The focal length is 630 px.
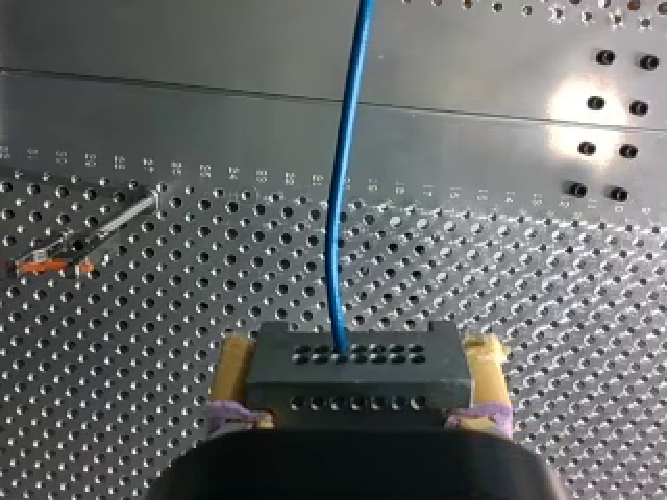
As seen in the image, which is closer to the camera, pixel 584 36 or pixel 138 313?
pixel 584 36

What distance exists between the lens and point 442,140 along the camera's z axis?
0.440 meters

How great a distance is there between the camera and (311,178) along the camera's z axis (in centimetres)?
45.0

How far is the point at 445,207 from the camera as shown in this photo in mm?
454

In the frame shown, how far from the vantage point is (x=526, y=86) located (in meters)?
0.429

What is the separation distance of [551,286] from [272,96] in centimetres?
24.9

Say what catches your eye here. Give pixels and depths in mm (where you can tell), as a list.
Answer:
- dark connector (357, 373)
- perforated table (584, 290): 470 mm

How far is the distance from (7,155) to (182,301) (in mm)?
157

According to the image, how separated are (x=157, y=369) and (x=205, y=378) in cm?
3.7

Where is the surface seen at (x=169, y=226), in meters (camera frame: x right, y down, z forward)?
(-0.119, -0.017, 0.461)

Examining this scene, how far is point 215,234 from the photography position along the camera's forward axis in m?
0.462

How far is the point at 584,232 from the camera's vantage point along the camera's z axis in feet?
1.501

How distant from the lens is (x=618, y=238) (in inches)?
18.05

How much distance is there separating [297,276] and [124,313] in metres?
0.134

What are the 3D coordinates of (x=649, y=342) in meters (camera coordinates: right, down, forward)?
(0.246, 0.072, 0.482)

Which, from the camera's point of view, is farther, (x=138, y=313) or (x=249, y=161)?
(x=138, y=313)

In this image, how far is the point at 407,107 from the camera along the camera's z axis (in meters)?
0.436

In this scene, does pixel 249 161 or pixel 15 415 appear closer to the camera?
pixel 249 161
